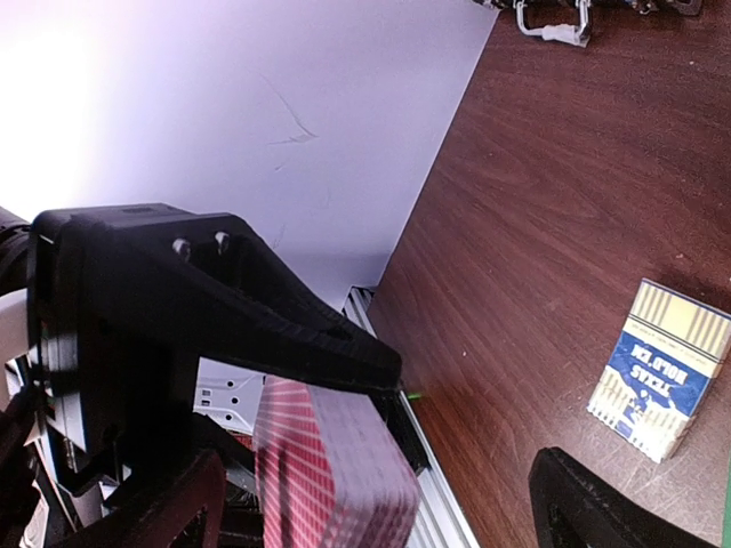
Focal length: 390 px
Pick the farther one: pixel <599, 338> or pixel <315, 272>.
=> Pixel <315, 272>.
In terms of distance to the camera, which is greater: pixel <173, 296> or pixel <647, 299>?
=> Pixel <647, 299>.
Along the viewing direction, how far away is pixel <403, 425>?
=> Approx. 41.7 cm.
What's the length of the vector from pixel <403, 425> to pixel <599, 338>?
=> Approx. 25.4 cm.
which is nearer, pixel <303, 276> or pixel <448, 49>
=> Pixel <448, 49>.
Give me the direct distance from pixel <647, 299> to pixel <173, 296>.
=> Approx. 23.4 cm.
